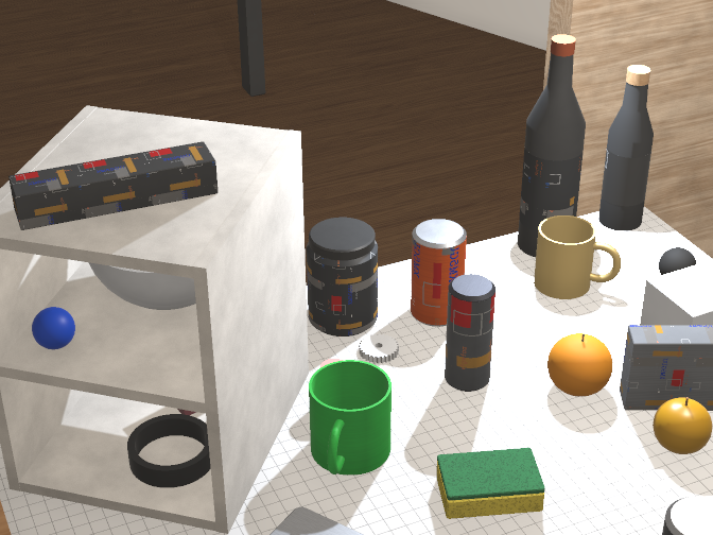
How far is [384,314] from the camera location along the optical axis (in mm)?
1608

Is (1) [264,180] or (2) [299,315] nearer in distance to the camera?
(1) [264,180]

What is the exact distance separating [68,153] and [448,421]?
1.682 ft

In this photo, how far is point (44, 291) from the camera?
1324 mm

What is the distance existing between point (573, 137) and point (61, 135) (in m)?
0.658

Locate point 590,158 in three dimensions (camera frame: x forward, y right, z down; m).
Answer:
(2.590, 0.477, -0.222)

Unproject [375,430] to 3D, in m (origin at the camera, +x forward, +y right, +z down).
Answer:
(1.334, 0.020, 0.172)

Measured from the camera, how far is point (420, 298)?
5.146 ft

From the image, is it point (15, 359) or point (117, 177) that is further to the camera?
point (15, 359)

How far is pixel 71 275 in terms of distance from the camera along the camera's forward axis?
1382mm

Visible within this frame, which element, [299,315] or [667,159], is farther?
[667,159]

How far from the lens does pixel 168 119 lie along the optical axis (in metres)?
1.359

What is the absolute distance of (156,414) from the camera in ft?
4.669

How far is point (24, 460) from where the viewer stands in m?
1.336

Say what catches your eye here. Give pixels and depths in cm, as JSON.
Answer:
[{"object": "bottle", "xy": [628, 156], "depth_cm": 171.4}, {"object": "sponge", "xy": [489, 483], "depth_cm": 129.8}, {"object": "can", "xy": [435, 268], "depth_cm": 153.4}]

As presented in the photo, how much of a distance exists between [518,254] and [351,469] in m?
0.496

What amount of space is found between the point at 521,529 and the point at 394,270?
1.632 ft

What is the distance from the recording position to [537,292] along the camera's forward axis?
1649 mm
